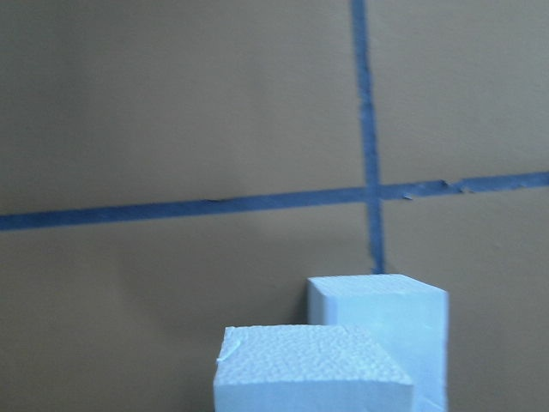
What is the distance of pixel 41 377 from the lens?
0.759 ft

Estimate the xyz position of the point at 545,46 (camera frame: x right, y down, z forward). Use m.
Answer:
(0.176, -0.105, 0.258)

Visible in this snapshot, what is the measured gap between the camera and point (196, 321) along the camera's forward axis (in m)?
0.24

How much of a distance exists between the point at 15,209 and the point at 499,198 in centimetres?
29.6

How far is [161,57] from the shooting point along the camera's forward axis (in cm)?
24.2

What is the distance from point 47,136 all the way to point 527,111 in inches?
11.74

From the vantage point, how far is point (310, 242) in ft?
0.80

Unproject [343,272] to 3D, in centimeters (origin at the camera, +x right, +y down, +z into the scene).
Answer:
(4.2, 3.9, 24.4)

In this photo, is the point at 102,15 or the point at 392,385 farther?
the point at 102,15

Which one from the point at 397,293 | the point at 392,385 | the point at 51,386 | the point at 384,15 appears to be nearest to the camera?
the point at 392,385

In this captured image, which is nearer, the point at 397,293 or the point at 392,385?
the point at 392,385

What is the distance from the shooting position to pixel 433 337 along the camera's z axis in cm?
19.3

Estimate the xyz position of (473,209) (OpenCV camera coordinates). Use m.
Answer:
(0.125, 0.000, 0.251)

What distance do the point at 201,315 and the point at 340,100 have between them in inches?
6.14

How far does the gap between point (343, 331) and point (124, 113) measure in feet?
0.58

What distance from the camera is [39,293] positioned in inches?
9.16

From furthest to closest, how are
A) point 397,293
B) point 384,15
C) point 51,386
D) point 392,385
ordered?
point 384,15 → point 51,386 → point 397,293 → point 392,385

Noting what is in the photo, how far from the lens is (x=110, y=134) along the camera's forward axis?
0.24m

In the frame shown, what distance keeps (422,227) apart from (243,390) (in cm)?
17.1

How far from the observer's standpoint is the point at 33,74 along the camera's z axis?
0.777 feet

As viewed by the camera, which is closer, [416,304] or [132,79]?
[416,304]

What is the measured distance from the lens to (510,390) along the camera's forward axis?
0.25 metres

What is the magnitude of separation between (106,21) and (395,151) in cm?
19.4
